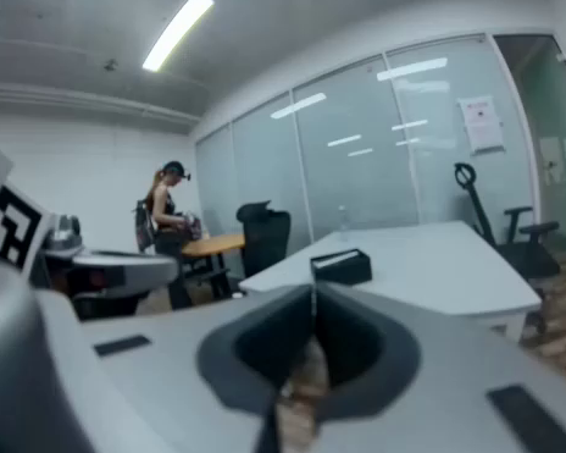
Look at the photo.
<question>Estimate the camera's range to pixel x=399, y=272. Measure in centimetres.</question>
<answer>Somewhere near 57.5 cm.</answer>
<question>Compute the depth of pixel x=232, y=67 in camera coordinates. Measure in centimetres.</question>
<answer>Depth: 229.1 cm.</answer>
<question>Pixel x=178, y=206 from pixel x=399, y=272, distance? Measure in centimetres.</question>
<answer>Best guess: 339.7 cm.</answer>
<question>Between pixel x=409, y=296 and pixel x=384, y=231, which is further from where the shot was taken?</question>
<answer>My answer is pixel x=384, y=231.</answer>
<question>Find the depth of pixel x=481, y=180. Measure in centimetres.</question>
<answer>Looks like 89.7 cm.</answer>
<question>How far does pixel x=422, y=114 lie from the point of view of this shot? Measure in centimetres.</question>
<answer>Around 105.6 cm.</answer>
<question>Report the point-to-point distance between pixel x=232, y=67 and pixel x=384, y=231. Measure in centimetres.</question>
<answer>Straight line: 322.9 cm.</answer>
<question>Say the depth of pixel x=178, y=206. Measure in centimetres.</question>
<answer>I'd estimate 307.5 cm.</answer>
